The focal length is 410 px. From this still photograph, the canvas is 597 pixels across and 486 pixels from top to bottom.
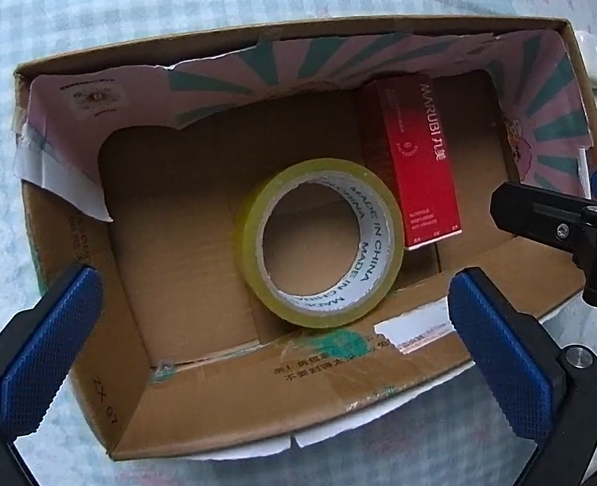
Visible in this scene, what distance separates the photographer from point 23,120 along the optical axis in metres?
0.132

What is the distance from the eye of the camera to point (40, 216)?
0.143 m

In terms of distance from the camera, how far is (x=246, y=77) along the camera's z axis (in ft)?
0.634

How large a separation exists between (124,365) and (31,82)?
0.479ft

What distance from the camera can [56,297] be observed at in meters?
0.094

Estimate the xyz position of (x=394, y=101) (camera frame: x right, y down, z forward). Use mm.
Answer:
(59, -83, 234)

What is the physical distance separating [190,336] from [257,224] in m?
0.090

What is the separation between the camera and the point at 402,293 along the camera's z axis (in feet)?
0.864

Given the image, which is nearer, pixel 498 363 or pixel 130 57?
pixel 498 363

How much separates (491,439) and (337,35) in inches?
14.09

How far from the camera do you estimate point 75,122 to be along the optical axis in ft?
0.587

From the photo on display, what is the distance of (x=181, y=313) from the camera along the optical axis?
24.8 centimetres

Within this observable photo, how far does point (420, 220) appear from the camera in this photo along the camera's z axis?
0.803ft

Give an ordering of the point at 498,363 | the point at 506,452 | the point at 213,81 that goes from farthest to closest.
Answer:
the point at 506,452
the point at 213,81
the point at 498,363

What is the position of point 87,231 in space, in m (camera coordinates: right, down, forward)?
(-0.106, -0.002, 0.190)

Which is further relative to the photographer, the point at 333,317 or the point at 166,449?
the point at 333,317

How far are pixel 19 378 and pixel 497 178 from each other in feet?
1.073
